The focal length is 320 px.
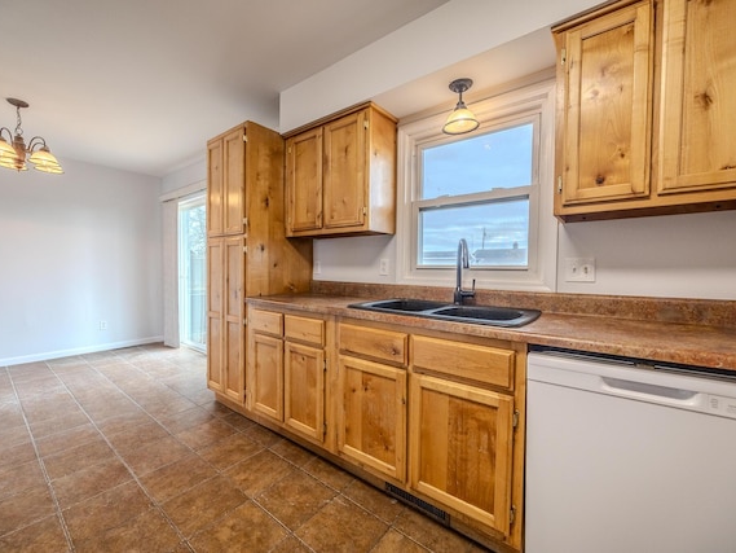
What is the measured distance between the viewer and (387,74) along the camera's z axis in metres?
1.95

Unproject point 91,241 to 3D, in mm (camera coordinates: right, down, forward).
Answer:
(-3730, -469, 4175)

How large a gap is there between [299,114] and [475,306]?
191 centimetres

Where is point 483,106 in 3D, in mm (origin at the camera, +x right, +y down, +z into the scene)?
(684, -1018, 1974)

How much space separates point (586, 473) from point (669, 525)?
219 millimetres

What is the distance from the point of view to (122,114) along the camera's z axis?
2897 mm

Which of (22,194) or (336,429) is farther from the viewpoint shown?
(22,194)

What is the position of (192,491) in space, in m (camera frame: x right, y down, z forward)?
(-0.93, 1.13, 1.66)

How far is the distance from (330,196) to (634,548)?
7.20 ft

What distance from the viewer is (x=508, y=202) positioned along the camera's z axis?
1964 millimetres

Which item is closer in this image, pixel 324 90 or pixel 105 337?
pixel 324 90

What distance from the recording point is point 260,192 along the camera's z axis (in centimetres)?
245

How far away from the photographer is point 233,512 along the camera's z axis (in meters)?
1.53

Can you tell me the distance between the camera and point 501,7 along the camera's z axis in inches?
61.0

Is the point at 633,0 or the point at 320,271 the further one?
the point at 320,271

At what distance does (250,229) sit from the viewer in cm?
240

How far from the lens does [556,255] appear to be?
5.76ft

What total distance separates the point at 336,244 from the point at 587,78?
1.83 meters

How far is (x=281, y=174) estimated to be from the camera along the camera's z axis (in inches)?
102

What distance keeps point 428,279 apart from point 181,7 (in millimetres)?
2098

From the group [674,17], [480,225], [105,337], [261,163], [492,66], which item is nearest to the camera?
[674,17]

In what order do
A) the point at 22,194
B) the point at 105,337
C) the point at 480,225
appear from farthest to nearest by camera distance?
the point at 105,337, the point at 22,194, the point at 480,225

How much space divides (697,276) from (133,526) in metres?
2.73
